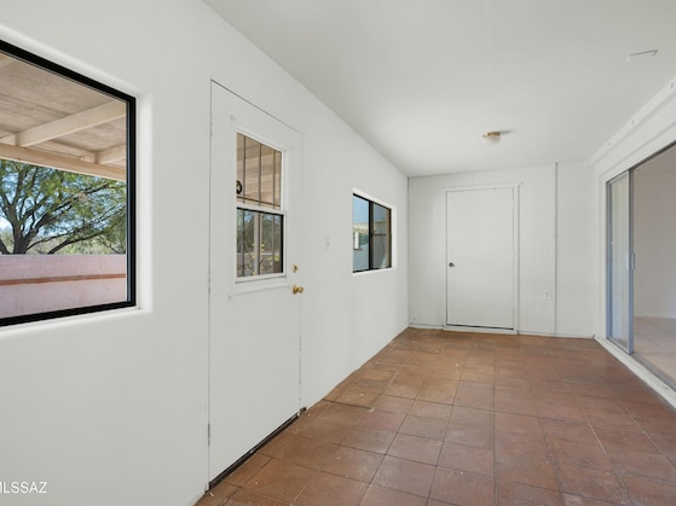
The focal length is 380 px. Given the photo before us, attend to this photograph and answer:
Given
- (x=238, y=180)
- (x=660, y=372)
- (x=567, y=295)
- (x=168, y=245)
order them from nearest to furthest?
(x=168, y=245) → (x=238, y=180) → (x=660, y=372) → (x=567, y=295)

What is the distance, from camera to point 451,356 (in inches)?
179

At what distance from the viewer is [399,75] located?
9.11ft

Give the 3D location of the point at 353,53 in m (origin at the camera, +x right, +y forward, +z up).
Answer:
(0.10, 2.47, 1.30)

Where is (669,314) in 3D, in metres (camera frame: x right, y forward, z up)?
(5.28, 6.14, -0.98)

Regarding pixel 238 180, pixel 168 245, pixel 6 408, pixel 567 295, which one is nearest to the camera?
pixel 6 408

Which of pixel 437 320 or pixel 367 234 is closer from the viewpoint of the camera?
pixel 367 234

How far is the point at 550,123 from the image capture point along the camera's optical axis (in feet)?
12.7

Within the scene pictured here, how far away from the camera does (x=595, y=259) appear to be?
17.4 feet

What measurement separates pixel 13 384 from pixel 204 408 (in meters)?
0.93

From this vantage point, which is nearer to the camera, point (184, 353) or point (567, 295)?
point (184, 353)

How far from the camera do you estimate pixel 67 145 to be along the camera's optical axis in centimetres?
145

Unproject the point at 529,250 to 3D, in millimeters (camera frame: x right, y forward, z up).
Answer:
(2853, 5719, 35)

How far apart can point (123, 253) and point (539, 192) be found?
5.65 metres

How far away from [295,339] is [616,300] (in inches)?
170

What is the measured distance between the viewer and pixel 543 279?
565 cm

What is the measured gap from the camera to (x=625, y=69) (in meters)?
2.70

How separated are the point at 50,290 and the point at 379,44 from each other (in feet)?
7.17

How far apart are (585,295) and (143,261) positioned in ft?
19.1

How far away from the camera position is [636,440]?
2527mm

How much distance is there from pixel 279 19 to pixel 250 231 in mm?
1221

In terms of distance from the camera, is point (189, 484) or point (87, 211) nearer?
point (87, 211)

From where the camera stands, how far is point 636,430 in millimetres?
2664
